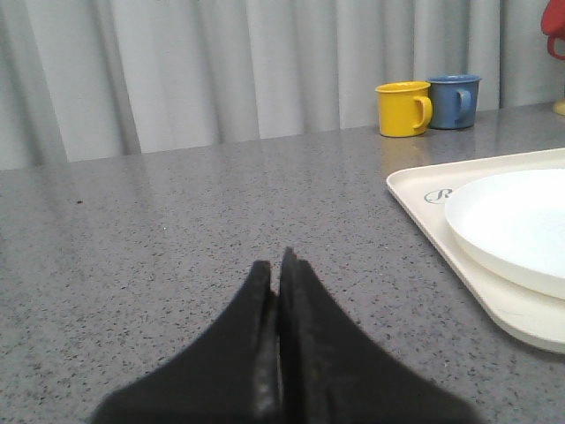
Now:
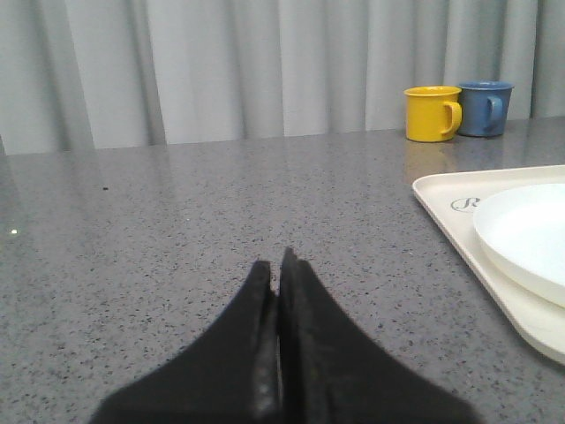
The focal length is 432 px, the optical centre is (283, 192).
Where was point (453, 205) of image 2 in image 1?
[426, 197]
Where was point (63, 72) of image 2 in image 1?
[30, 86]
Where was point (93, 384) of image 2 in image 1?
[71, 403]
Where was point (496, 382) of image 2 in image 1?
[472, 369]
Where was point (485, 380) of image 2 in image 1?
[462, 367]
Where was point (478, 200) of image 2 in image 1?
[450, 191]
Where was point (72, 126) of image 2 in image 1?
[43, 141]
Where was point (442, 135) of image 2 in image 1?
[415, 129]
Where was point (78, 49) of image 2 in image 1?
[44, 62]
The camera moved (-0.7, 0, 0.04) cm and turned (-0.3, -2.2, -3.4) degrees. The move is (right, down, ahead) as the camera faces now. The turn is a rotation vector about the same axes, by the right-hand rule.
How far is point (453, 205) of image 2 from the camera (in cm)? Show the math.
In image 1: (426, 197)
Lens distortion: small
Corrected for the turn = (426, 197) rotated by (0.3, 2.2, 3.4) degrees = (444, 204)
Parallax in x = 444 - 453 = -9 px, too small to triangulate
Depth by eye ≈ 40.0 cm
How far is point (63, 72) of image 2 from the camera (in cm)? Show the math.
In image 1: (30, 86)
Lens distortion: small
Corrected for the turn = (30, 86) rotated by (0.3, 2.2, 3.4) degrees = (58, 72)
Parallax in x = 58 - 63 = -5 px, too small to triangulate
Depth by eye ≈ 69.6 cm
